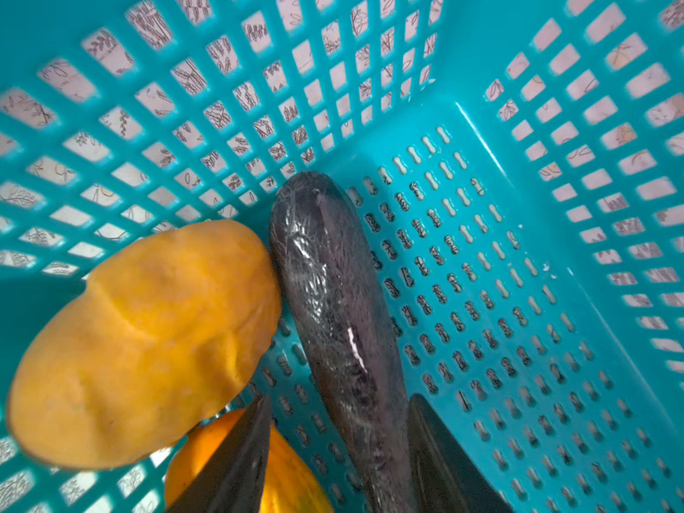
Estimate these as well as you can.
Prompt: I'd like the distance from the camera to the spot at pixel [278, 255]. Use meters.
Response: The depth of the spot at pixel [278, 255] is 0.11 m.

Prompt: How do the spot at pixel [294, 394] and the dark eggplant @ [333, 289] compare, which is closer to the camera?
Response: Comparing the spot at pixel [294, 394] with the dark eggplant @ [333, 289], the nearer to the camera is the dark eggplant @ [333, 289].

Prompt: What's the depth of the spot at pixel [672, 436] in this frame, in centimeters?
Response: The distance between the lens and the spot at pixel [672, 436] is 14 cm.

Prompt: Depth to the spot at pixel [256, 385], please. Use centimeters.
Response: The spot at pixel [256, 385] is at a depth of 14 cm.

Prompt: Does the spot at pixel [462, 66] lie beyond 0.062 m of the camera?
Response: yes

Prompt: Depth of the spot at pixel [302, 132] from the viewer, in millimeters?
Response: The distance from the camera to the spot at pixel [302, 132] is 117 mm.

